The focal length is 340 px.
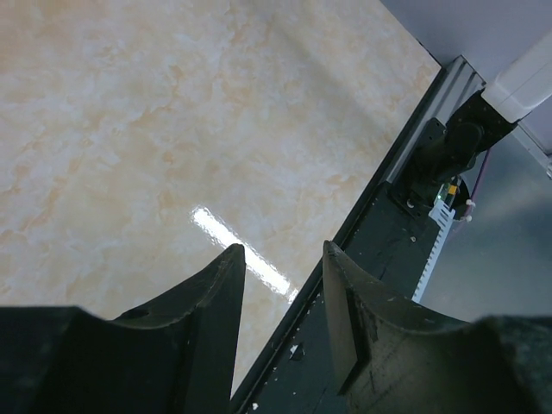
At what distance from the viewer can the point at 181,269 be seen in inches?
13.31

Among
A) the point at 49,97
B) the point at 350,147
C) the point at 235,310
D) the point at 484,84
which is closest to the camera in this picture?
the point at 235,310

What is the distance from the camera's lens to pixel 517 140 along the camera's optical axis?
2.217 ft

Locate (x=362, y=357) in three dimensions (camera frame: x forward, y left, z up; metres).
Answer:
(0.073, -0.018, -0.033)

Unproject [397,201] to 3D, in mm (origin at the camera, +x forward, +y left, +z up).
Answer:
(478, -166, 9)

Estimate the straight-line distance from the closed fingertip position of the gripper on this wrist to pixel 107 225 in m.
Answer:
0.239

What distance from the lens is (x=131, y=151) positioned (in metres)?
0.350

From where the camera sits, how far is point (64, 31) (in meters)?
0.356

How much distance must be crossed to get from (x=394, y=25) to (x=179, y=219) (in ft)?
1.783

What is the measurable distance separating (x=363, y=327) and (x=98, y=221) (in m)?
0.314

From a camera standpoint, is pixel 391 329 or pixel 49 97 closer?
pixel 391 329

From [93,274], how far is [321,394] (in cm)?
25.9

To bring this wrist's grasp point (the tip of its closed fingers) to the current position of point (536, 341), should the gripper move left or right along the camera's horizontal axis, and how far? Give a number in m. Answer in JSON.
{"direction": "right", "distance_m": 0.023}

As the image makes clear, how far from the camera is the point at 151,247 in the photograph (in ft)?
1.088

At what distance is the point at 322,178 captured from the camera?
1.462 ft

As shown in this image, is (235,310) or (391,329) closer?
(391,329)

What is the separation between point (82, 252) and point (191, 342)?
290mm

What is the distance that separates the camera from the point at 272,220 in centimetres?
39.7

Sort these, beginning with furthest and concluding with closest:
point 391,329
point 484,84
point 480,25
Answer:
1. point 484,84
2. point 480,25
3. point 391,329

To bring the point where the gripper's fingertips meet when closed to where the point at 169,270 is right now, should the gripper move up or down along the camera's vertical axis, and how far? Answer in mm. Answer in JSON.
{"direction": "down", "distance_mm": 43}

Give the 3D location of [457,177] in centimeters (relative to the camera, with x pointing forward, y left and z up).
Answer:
(56.1, -29.7, 5.1)

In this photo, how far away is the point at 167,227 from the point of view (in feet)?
1.128

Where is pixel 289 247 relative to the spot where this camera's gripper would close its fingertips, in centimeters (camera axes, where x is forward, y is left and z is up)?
(24.7, -1.0, -2.7)

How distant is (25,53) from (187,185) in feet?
0.670

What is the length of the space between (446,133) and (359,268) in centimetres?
40.9

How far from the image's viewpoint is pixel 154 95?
1.244ft

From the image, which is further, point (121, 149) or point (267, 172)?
point (267, 172)
